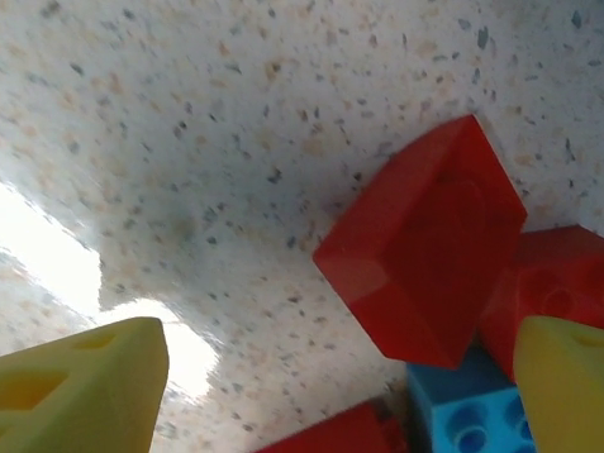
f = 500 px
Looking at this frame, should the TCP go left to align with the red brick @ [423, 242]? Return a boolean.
false
